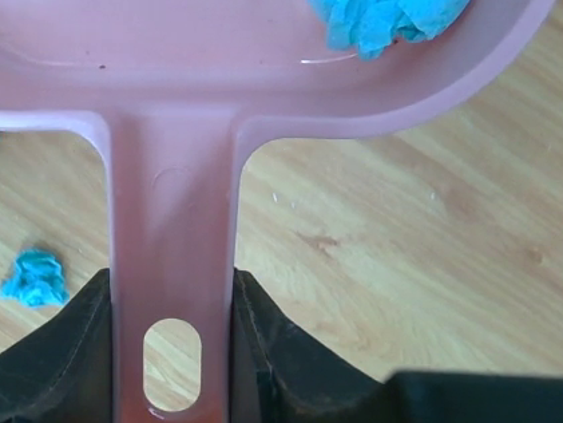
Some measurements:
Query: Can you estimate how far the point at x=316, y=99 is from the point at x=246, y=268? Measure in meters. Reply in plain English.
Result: The straight-line distance between the point at x=246, y=268 and the point at x=316, y=99 is 0.223 metres.
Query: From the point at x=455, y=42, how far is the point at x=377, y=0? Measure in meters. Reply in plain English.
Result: The distance from the point at x=455, y=42 to the point at x=377, y=0 is 0.018 metres.
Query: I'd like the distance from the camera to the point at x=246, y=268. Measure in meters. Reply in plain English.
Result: The distance from the camera to the point at x=246, y=268 is 0.334 metres.
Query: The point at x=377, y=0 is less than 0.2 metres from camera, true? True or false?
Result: True.
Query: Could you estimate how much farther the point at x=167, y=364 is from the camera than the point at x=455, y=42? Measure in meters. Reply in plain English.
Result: The depth of the point at x=167, y=364 exceeds that of the point at x=455, y=42 by 0.232 metres.
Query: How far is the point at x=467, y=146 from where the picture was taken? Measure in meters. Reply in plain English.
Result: From where the picture was taken, the point at x=467, y=146 is about 0.317 metres away.
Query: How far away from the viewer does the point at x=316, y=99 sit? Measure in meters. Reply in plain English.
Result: The distance between the camera and the point at x=316, y=99 comes out to 0.120 metres.
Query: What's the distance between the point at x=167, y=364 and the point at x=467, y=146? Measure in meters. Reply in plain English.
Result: Measured point to point, the point at x=167, y=364 and the point at x=467, y=146 are 0.212 metres apart.
